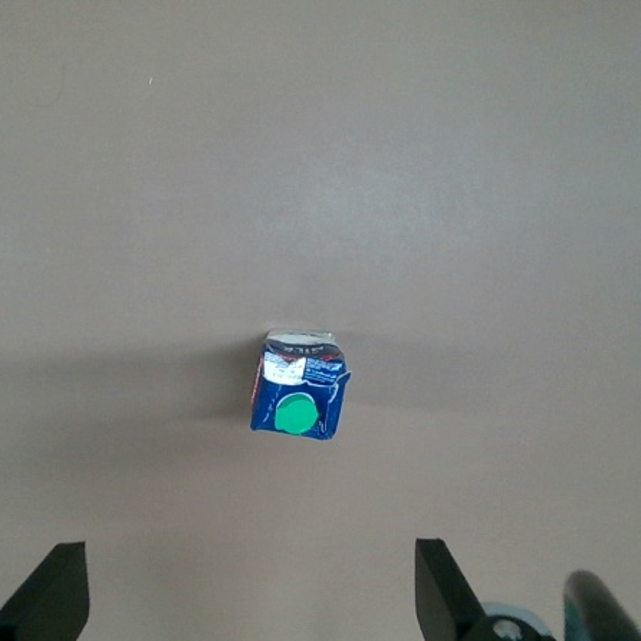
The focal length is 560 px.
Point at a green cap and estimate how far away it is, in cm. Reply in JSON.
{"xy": [295, 410], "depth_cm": 43.3}
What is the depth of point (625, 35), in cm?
58.8
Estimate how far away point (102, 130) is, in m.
0.595
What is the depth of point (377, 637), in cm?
68.6
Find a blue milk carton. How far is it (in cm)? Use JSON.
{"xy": [302, 377], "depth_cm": 43.2}
